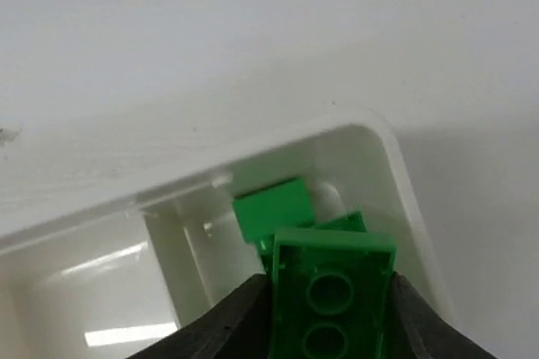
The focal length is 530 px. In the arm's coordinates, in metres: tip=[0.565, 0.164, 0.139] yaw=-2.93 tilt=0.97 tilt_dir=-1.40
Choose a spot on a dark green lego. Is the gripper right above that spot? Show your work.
Dark green lego: at (325, 351)
Spot straight below the gripper: (327, 287)
Error right in the image ~ 0.000 m
Error up in the image ~ -0.018 m
Image right, in the arm's axes = (cos(yaw), sin(yaw)) = (cos(-2.93), sin(-2.93)) = (-0.978, -0.210)
Image up, in the arm's axes = (-sin(yaw), cos(yaw)) = (0.210, -0.978)
Move = error right * image right + error up * image up = 0.000 * (-0.978, -0.210) + (-0.018) * (0.210, -0.978) = (-0.004, 0.018) m
Target = tip + move = (0.565, 0.164) + (-0.004, 0.018) = (0.561, 0.182) m
Distance to move = sqrt((-0.004)**2 + 0.018**2) = 0.018 m
Lined up (within 0.02 m)? 0.018 < 0.02, so yes
